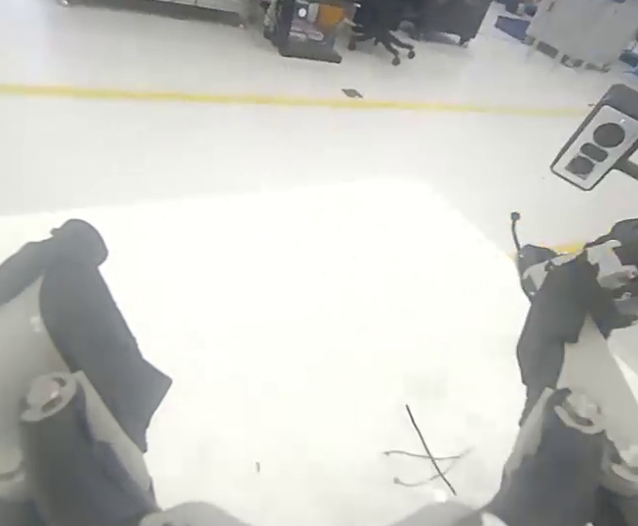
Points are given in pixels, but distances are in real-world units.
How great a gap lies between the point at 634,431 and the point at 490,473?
408 millimetres

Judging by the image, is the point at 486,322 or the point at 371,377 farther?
the point at 486,322

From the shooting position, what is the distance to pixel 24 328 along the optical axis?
83 mm

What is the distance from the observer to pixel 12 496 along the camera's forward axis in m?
0.074

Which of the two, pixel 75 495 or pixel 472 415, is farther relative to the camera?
pixel 472 415

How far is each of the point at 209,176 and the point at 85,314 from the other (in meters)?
1.808

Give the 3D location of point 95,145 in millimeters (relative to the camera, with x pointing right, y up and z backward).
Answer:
(-897, 479, -1784)

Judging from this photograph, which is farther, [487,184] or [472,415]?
[487,184]

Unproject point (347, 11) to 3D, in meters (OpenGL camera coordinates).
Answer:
(0.207, 1.795, -3.067)

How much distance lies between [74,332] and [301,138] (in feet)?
7.324

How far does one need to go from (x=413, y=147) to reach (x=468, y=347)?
2.095 m

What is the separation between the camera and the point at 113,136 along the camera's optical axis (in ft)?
6.081

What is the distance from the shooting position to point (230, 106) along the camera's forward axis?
226.9 cm

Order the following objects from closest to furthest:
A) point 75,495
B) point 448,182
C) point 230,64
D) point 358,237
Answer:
point 75,495 < point 358,237 < point 448,182 < point 230,64

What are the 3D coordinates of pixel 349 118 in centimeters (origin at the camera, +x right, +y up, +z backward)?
(18.0, 83.9, -250.3)

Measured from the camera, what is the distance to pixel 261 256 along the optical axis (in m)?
0.570

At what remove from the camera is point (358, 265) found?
23.79 inches

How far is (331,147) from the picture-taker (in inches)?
87.61

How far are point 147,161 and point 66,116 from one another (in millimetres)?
432

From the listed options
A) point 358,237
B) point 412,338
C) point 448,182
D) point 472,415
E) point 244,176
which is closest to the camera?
point 472,415

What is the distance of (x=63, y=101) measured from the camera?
193.7 centimetres

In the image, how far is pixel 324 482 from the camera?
38.7 cm

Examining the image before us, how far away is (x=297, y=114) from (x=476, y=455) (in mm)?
2195
